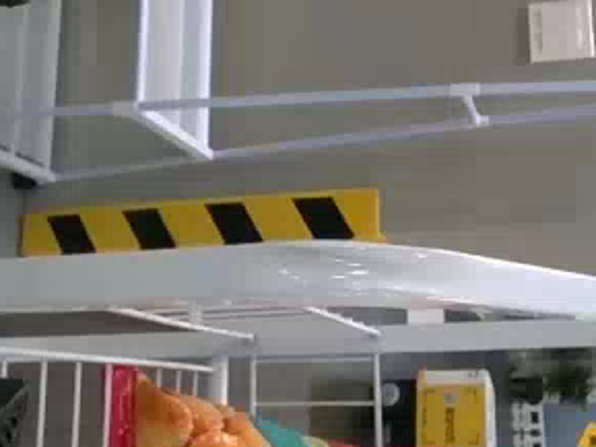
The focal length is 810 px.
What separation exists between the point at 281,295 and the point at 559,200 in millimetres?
1311

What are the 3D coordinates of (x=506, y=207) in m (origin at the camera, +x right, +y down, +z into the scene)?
(0.383, -0.031, 1.473)

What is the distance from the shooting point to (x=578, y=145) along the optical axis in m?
1.450

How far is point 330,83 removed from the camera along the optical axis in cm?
163.9

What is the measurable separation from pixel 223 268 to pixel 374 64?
56.71 inches

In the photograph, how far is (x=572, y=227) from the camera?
1469 millimetres

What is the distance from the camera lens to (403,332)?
462 millimetres

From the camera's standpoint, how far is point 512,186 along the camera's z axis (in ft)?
4.843

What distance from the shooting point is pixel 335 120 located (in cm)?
161.5

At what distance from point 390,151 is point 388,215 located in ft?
0.416

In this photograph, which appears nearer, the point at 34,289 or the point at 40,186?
the point at 34,289

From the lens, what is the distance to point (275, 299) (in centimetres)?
22.6

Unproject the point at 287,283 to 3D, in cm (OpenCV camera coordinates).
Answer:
(-0.3, 1.6, 22.3)

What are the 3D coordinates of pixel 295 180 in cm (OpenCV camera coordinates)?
(-0.3, -8.8, 162.6)

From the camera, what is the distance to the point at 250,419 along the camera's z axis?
39.7 centimetres

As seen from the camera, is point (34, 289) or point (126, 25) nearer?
point (34, 289)

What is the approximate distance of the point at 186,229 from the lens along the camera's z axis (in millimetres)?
1671

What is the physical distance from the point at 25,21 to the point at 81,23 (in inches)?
5.95

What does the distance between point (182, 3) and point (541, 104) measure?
27.73 inches

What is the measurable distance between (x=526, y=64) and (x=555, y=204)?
0.279 metres
